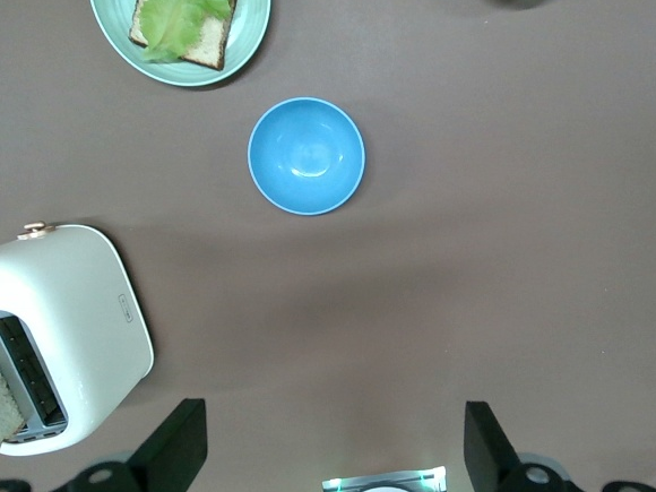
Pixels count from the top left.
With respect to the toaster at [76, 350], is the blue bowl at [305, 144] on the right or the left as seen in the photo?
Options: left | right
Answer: right
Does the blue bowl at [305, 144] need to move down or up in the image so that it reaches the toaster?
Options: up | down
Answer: down
